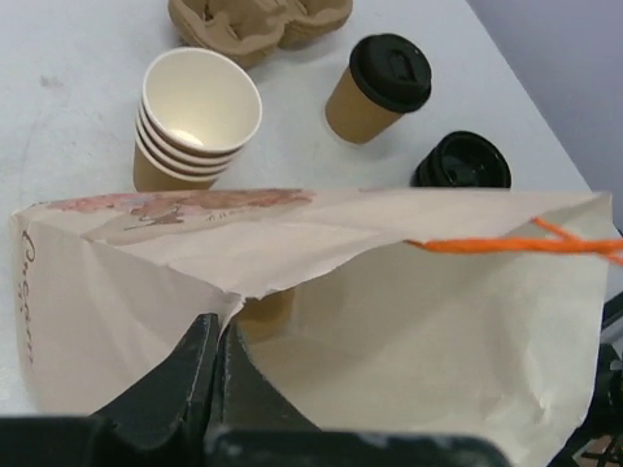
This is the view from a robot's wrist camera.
> To push the black lid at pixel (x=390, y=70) closer to the brown pulp cup carrier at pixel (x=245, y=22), which way in the camera image should the gripper shove it, left or right?
Left
> When swapping the brown pulp cup carrier and the black lid, which object travels toward the right of the frame: the brown pulp cup carrier or the black lid?
The brown pulp cup carrier
